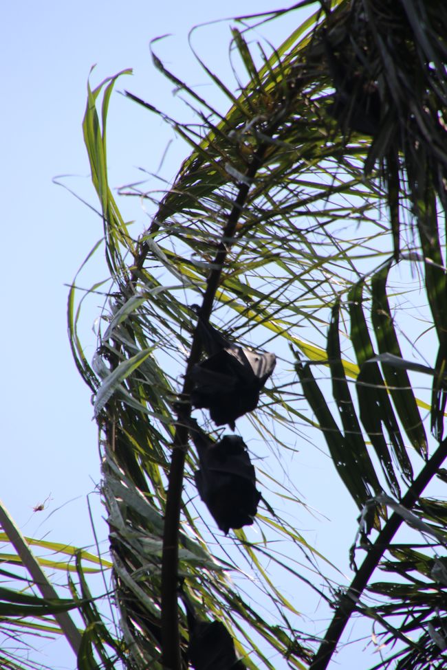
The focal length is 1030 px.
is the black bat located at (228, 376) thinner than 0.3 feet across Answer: no
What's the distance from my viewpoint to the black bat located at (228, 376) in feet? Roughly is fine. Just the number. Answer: 7
